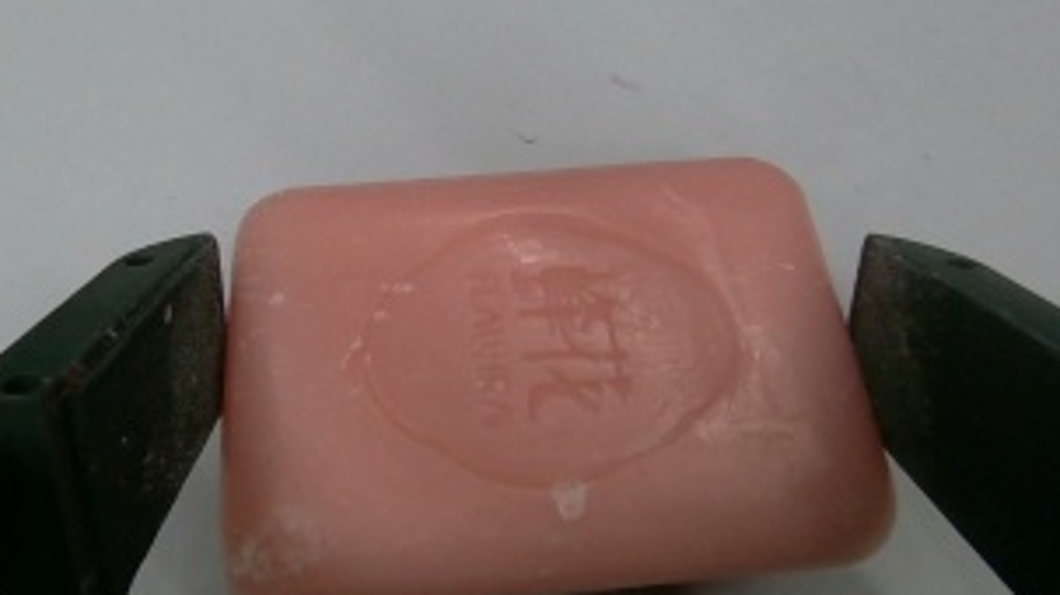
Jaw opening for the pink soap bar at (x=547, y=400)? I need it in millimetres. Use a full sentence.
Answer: From the image, the width of the pink soap bar at (x=547, y=400) is estimated at 44 millimetres.
